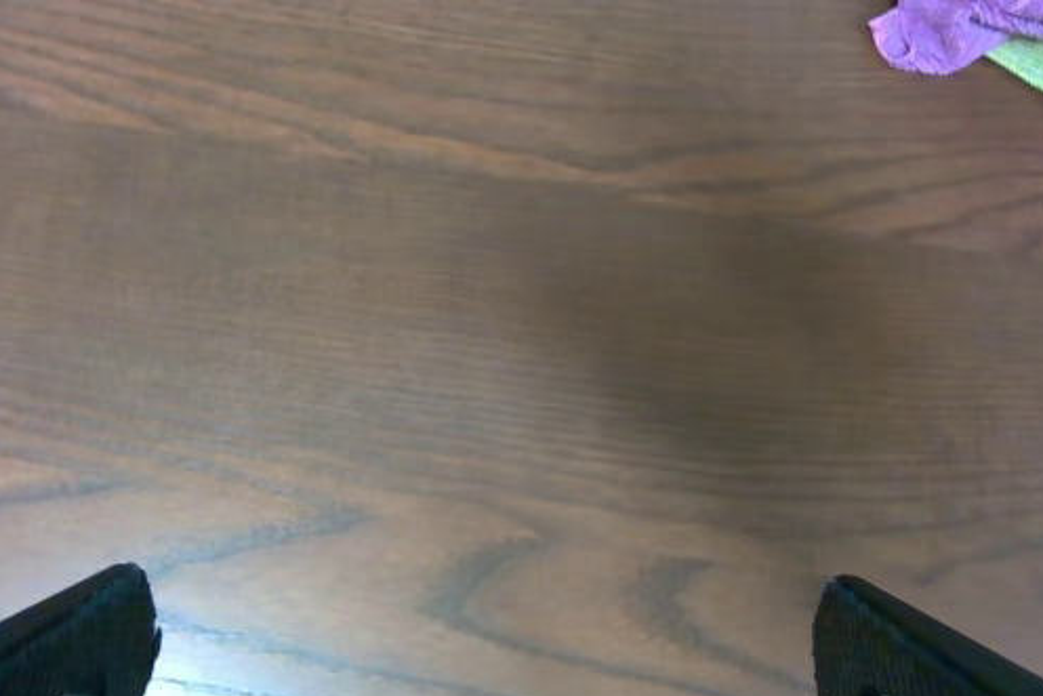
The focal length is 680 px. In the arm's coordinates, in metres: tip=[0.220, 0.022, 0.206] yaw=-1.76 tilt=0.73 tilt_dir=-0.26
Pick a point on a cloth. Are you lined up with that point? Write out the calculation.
Cloth: pixel (934, 34)
Going straight down, the gripper lands at: (448, 597)
Offset right in the picture ≈ 0.267 m
Offset up in the picture ≈ 0.300 m
Picture right, in the arm's axes = (cos(yaw), sin(yaw)) = (cos(-1.76), sin(-1.76)) = (-0.188, -0.982)
Picture up, in the arm's axes = (-sin(yaw), cos(yaw)) = (0.982, -0.188)
Move = offset right · picture right + offset up · picture up = 0.267 · (-0.188, -0.982) + 0.300 · (0.982, -0.188) = (0.244, -0.319) m
Goal = tip + move = (0.220, 0.022) + (0.244, -0.319) = (0.464, -0.297) m
Length of the move = √(0.244² + (-0.319)²) = 0.402 m
Lined up (within 0.02 m)? 0.402 ≥ 0.02, so no
